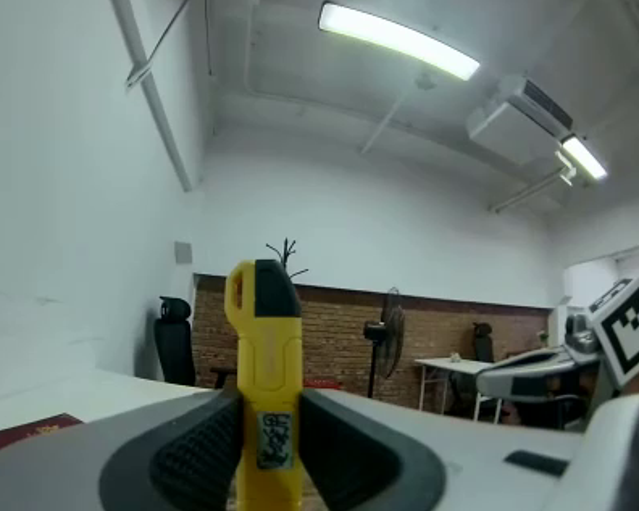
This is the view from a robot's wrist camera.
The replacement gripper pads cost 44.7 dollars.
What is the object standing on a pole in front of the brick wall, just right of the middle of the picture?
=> A standing fan.
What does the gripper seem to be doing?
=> Holding up a handheld tool.
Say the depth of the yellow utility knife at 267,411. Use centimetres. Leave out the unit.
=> 9
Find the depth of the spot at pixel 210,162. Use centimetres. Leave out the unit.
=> 235
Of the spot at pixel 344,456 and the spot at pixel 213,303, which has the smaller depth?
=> spot at pixel 344,456
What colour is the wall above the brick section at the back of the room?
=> The wall above the brick section is white.
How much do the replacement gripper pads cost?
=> The replacement gripper pads cost 44.7 dollars.
